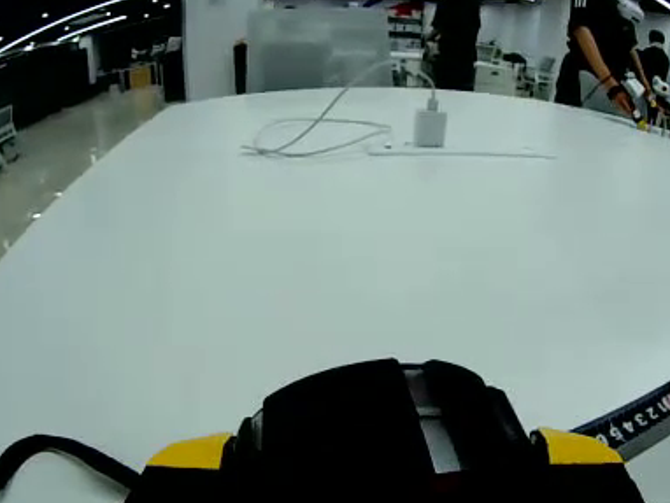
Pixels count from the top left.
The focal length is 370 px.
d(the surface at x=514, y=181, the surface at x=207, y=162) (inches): 15.4
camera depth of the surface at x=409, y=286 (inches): 9.5
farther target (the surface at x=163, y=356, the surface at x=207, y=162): surface at x=207, y=162
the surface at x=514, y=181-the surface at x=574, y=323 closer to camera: surface at x=574, y=323
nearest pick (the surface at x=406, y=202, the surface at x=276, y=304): surface at x=276, y=304
